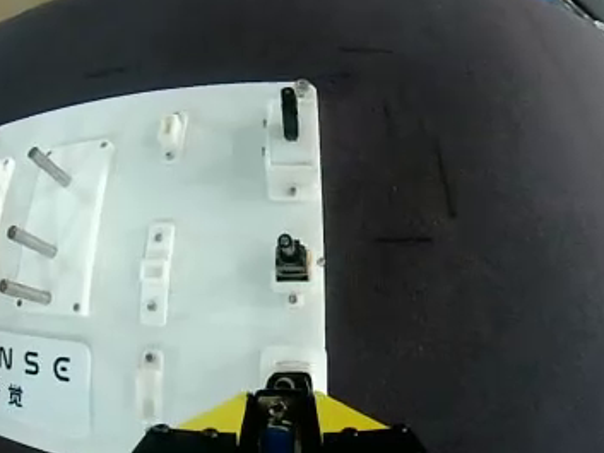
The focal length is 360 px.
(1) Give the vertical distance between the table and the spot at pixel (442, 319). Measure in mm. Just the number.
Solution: 0
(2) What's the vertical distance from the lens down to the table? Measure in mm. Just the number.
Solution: 200
